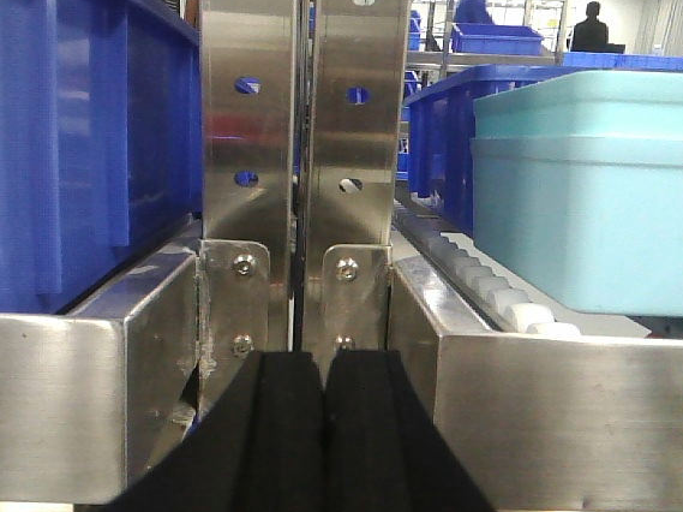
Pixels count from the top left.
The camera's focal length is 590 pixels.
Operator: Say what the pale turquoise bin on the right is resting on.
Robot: A rack with white rollers
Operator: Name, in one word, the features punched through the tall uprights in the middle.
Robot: Holes
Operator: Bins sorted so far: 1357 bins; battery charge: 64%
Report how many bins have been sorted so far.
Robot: So far, 1357 bins have been sorted.
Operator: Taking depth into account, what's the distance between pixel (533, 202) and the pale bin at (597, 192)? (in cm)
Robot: ~6.3 cm.
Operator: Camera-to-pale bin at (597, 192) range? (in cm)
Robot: ~32.0 cm.
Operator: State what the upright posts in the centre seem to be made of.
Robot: Shiny metal
